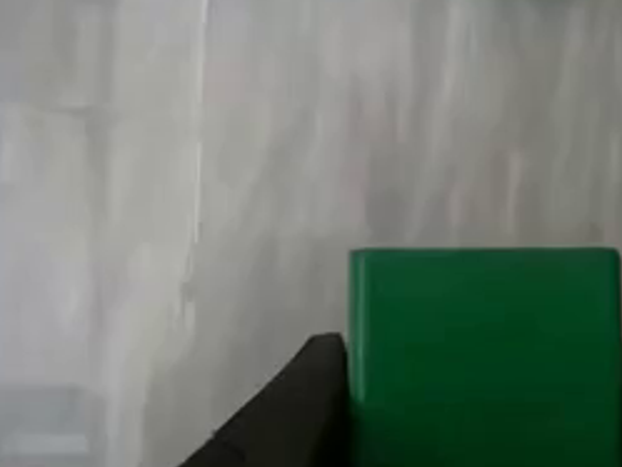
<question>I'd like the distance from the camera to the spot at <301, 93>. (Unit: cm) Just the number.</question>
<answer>12.1</answer>
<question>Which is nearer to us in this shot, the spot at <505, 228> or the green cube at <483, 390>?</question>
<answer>green cube at <483, 390></answer>
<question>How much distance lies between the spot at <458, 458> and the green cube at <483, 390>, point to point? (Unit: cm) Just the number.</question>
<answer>0.7</answer>
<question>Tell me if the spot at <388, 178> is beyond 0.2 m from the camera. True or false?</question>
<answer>false</answer>
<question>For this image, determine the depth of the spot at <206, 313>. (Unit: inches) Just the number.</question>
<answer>4.6</answer>
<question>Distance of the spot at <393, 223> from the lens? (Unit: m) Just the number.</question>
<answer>0.119</answer>
